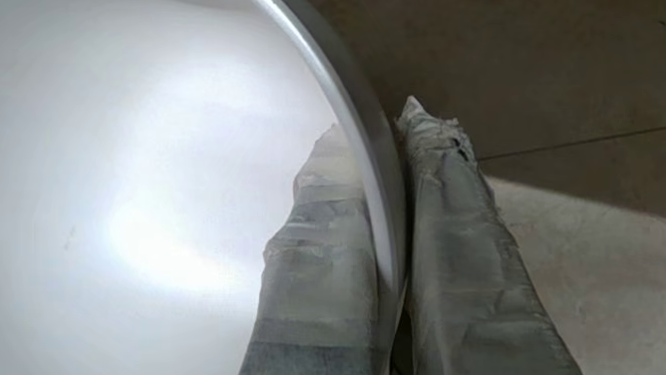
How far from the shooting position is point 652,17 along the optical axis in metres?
0.621

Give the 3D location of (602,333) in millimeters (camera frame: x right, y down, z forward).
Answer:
(301, 162, 719)

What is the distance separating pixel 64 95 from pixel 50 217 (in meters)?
0.030

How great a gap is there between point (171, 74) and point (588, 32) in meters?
0.588

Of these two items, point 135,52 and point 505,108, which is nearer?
point 135,52

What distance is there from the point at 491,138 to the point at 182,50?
0.591 meters

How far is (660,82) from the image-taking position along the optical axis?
0.634m

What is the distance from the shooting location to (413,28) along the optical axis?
2.301ft

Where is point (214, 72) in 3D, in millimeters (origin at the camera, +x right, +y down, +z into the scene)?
(-27, -27, 150)

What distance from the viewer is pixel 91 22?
140mm

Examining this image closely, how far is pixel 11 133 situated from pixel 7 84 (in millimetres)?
12

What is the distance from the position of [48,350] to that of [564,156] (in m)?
0.620

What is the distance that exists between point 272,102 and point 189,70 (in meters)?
0.021

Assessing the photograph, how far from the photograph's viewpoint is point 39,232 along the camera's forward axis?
0.509 feet

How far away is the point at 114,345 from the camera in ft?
0.521

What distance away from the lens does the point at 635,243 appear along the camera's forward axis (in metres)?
0.682

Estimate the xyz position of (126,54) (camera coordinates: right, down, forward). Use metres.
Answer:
(-0.048, -0.031, 0.148)

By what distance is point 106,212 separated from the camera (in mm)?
161

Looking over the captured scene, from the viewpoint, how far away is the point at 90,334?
158 millimetres

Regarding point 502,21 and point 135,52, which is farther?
point 502,21
